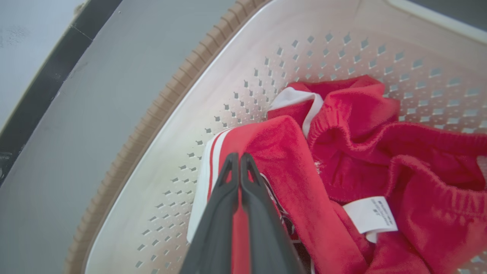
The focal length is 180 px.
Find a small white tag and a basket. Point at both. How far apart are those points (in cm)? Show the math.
Small white tag: at (367, 210), depth ≈ 14.6 cm
Basket: at (279, 42), depth ≈ 15.1 cm
Difference across the image ≈ 15.6 cm
Depth difference = 15.1 − 14.6 = 0.5 cm
Total distance = √(difference across the image² + depth difference²) = √(15.6² + 0.5²) = 15.6 cm
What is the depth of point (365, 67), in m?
0.156
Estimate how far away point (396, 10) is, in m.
0.107
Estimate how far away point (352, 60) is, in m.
0.157
